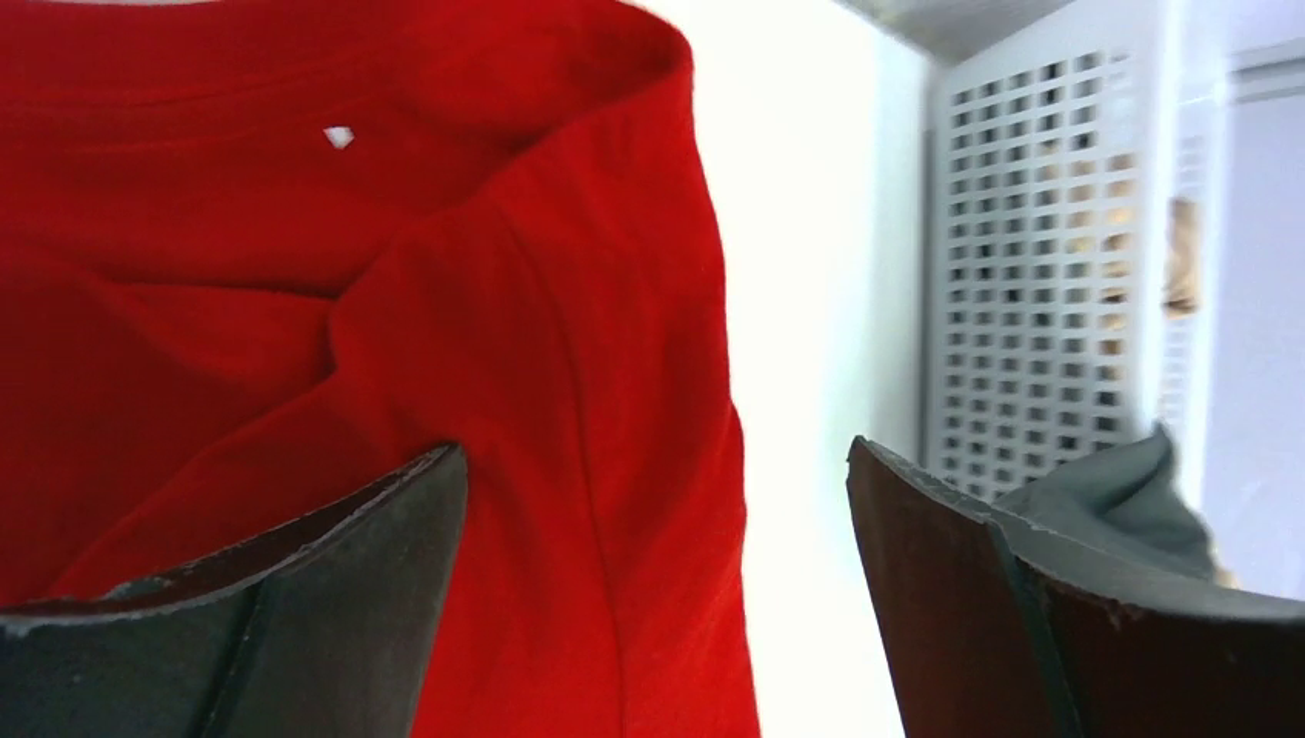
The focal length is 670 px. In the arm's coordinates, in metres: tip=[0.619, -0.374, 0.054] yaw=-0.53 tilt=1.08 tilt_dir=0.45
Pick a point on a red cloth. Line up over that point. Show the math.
Red cloth: pixel (308, 308)
Spot straight below the gripper: (594, 443)
Gap right in the picture ~ -0.063 m
Gap up in the picture ~ 0.032 m
Picture right, in the arm's axes = (cos(yaw), sin(yaw)) = (cos(-0.53), sin(-0.53)) = (0.863, -0.506)
Picture up, in the arm's axes = (-sin(yaw), cos(yaw)) = (0.506, 0.863)
Move = gap right * picture right + gap up * picture up = -0.063 * (0.863, -0.506) + 0.032 * (0.506, 0.863) = (-0.038, 0.059) m
New position = tip + move = (0.619, -0.374) + (-0.038, 0.059) = (0.581, -0.315) m
Length of the move = sqrt((-0.038)**2 + 0.059**2) = 0.070 m
Lined up before moving (within 0.02 m)? 0.070 >= 0.02, so no
